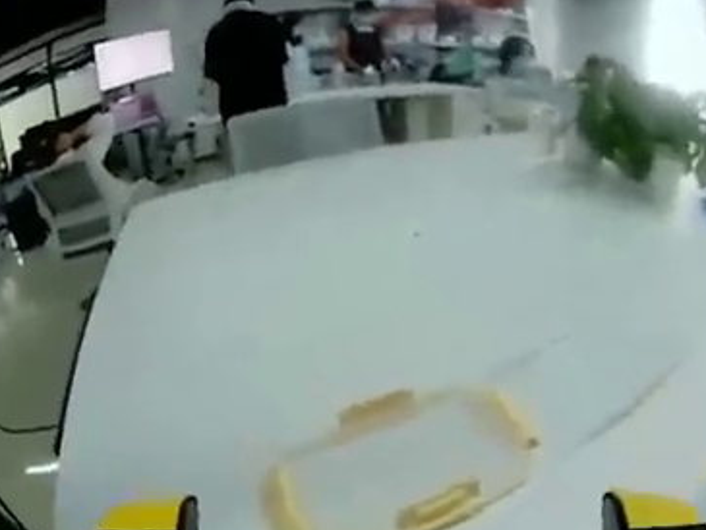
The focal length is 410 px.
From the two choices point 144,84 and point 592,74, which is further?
point 144,84

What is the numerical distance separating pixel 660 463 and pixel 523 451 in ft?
0.398

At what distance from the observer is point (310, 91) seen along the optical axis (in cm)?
411.3

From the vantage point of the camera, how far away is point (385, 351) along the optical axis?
1.293ft

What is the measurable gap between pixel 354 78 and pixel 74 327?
3.732 m

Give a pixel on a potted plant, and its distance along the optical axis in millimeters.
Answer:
(645, 132), 641 millimeters

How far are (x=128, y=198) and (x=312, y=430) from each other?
203.3cm

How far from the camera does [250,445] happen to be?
0.306 metres

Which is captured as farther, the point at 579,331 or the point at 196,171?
the point at 196,171

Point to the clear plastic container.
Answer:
(393,471)

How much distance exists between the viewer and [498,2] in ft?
14.656

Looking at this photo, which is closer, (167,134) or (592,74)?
(592,74)

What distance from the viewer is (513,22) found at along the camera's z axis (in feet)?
14.704

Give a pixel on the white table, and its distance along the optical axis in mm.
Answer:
[351, 287], 502 mm

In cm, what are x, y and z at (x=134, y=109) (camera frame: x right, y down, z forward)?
(-158.3, -113.6, 250.2)

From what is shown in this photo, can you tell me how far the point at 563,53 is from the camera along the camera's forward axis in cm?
472.5

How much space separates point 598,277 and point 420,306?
246 mm

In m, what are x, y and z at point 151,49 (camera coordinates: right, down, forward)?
(-1.454, -1.542, 2.372)

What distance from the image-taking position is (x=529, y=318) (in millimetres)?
412

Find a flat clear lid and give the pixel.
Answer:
[592,389]

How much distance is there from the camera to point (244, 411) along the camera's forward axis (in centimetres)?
34.1
